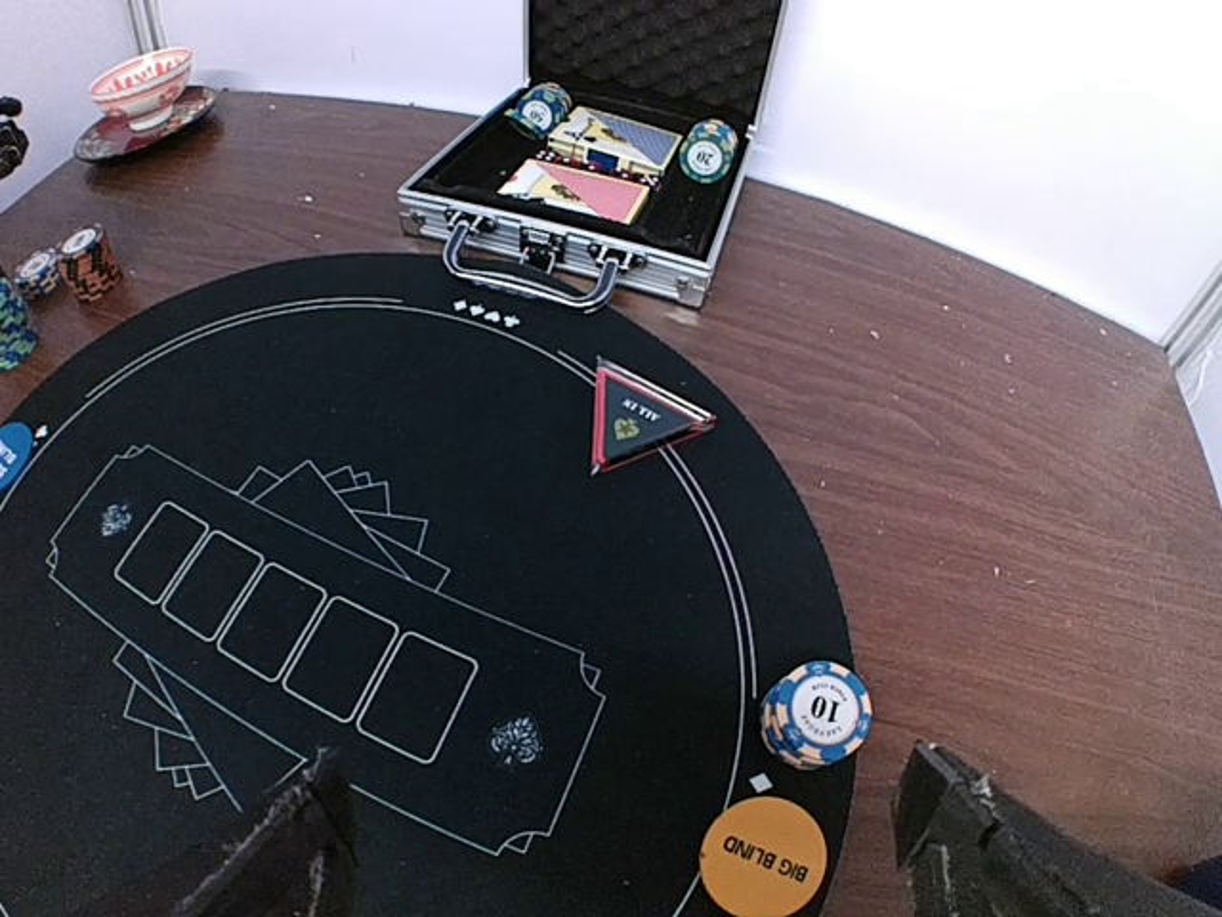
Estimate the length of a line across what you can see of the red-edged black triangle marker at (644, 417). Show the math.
Physical size ≈ 5.9 cm
Endpoints: (594, 415), (714, 421)
Size in the image = √((714 - 594)² + (421 - 415)²) = 120 px
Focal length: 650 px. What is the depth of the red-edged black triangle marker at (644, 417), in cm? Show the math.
Depth = focal length × physical size / size in the image = 650 × 5.9 / 120 = 32.0 cm
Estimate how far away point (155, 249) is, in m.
0.371
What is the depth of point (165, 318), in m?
0.328
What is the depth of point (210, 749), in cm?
19.8
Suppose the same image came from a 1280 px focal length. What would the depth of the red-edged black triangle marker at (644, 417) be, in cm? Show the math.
Depth = focal length × physical size / size in the image = 1280 × 5.9 / 120 = 62.9 cm
